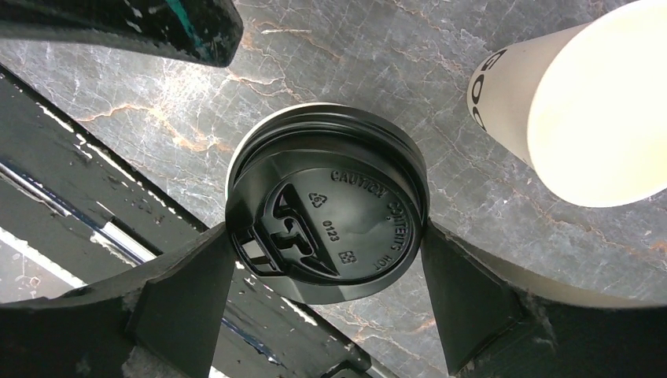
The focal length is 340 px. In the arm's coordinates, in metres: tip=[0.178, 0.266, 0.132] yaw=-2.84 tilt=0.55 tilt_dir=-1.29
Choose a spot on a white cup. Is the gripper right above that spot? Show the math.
White cup: pixel (568, 90)
Where the gripper would land: (328, 228)
Gap right in the picture ≈ 0.104 m
Gap up in the picture ≈ 0.058 m
Picture right, in the arm's axes = (cos(yaw), sin(yaw)) = (cos(-2.84), sin(-2.84)) = (-0.955, -0.297)
Picture up, in the arm's axes = (-sin(yaw), cos(yaw)) = (0.297, -0.955)
Move = gap right × picture right + gap up × picture up = 0.104 × (-0.955, -0.297) + 0.058 × (0.297, -0.955) = (-0.082, -0.086) m
Goal = tip + move = (0.178, 0.266) + (-0.082, -0.086) = (0.096, 0.180) m
Length of the move = √((-0.082)² + (-0.086)²) = 0.119 m
Lined up (within 0.02 m)? 0.119 ≥ 0.02, so no
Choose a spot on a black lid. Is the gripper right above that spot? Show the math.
Black lid: pixel (327, 212)
Where the gripper would land: (328, 228)
Gap right in the picture ≈ 0.001 m
Gap up in the picture ≈ 0.016 m
Picture right, in the arm's axes = (cos(yaw), sin(yaw)) = (cos(-2.84), sin(-2.84)) = (-0.955, -0.297)
Picture up, in the arm's axes = (-sin(yaw), cos(yaw)) = (0.297, -0.955)
Move = gap right × picture right + gap up × picture up = 0.001 × (-0.955, -0.297) + 0.016 × (0.297, -0.955) = (0.004, -0.016) m
Goal = tip + move = (0.178, 0.266) + (0.004, -0.016) = (0.182, 0.250) m
Length of the move = √(0.004² + (-0.016)²) = 0.016 m
Lined up (within 0.02 m)? 0.016 < 0.02, so yes
